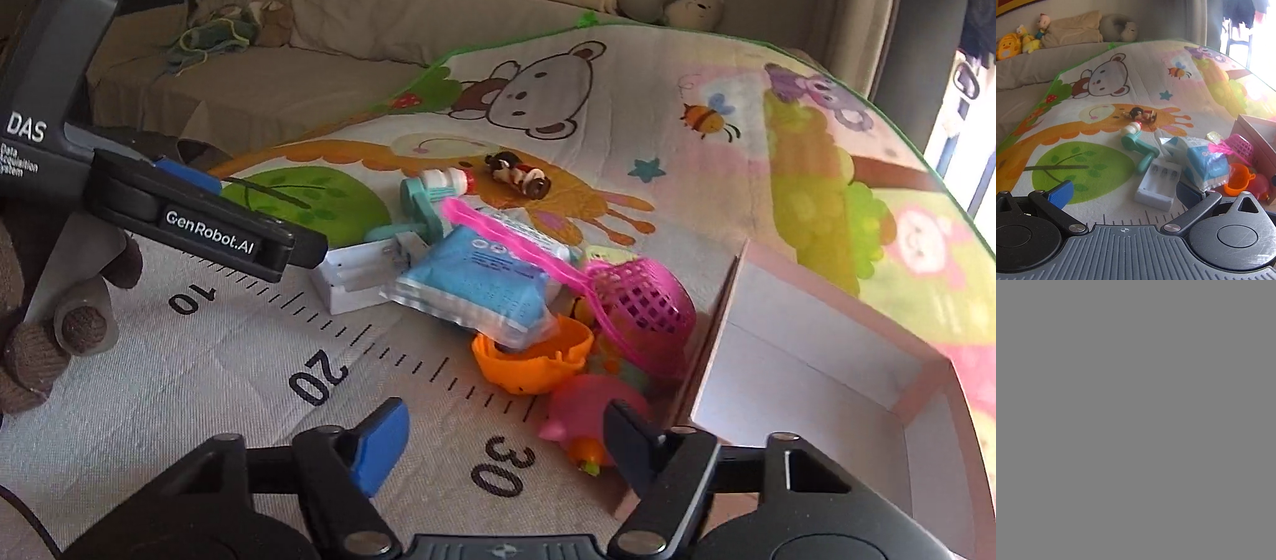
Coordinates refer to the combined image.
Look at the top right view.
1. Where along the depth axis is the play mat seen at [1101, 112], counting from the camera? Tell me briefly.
Somewhere near 41.8 centimetres.
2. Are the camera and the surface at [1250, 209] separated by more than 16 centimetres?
No.
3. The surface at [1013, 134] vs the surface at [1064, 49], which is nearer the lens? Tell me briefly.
The surface at [1013, 134] is closer to the camera.
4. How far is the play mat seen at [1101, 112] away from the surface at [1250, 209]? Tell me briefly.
roughly 39.8 centimetres
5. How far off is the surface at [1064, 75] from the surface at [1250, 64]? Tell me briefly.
Best guess: 283.1 centimetres.
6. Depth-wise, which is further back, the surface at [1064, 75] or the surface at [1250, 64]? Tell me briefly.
That's the surface at [1250, 64].
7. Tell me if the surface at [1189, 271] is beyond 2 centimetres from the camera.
Yes.
